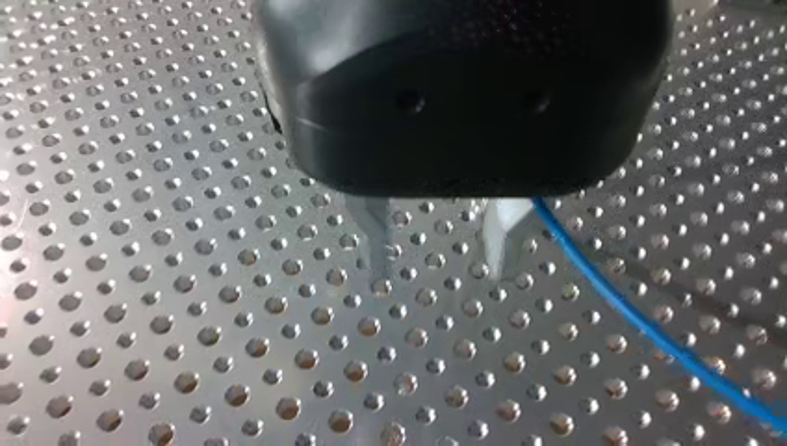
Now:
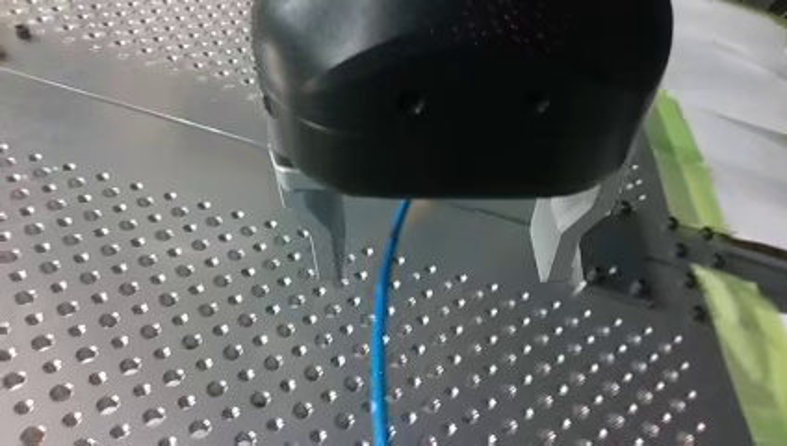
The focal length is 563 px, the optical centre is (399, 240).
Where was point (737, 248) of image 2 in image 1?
out of view
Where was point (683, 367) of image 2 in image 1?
out of view
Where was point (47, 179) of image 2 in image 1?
out of view
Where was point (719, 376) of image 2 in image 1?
out of view
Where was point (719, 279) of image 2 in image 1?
out of view
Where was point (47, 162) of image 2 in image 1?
out of view
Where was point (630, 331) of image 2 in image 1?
[765, 28]
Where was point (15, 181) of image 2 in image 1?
out of view
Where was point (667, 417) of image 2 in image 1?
out of view
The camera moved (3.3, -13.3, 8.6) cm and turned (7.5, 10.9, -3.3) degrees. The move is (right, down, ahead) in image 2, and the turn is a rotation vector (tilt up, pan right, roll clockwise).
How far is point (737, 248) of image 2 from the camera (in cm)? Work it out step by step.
In image 1: out of view, so can't triangulate
Depth by eye ~ 43.9 cm
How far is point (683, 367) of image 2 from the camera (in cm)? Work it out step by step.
In image 1: out of view, so can't triangulate
Depth by eye ~ 34.1 cm
